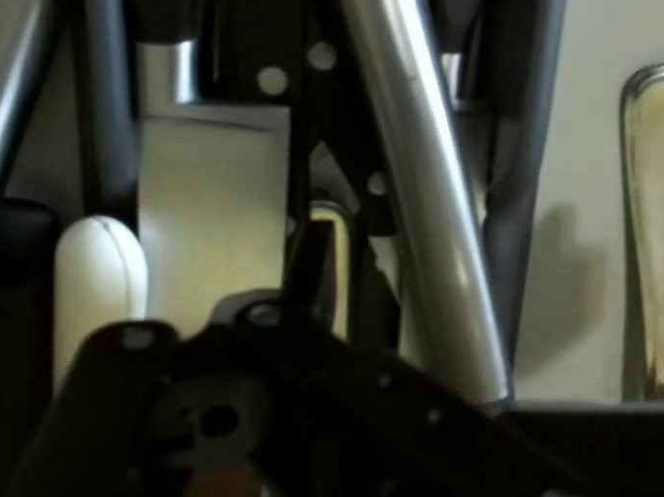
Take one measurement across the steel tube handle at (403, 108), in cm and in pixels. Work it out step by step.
Real size ≈ 2.0 cm
Edges: (373, 116), (448, 97)
Apparent size = √((448 − 373)² + (116 − 97)²) = 77 px
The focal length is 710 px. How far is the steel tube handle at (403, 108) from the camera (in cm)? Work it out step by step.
Distance = focal length × real size / apparent size = 710 × 2.0 / 77 = 18.4 cm
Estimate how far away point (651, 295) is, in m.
0.234
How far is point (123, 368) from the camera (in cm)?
10.0
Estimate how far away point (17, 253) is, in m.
0.188
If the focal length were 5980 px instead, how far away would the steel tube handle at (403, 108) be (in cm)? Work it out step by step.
Distance = focal length × real size / apparent size = 5980 × 2.0 / 77 = 155.3 cm
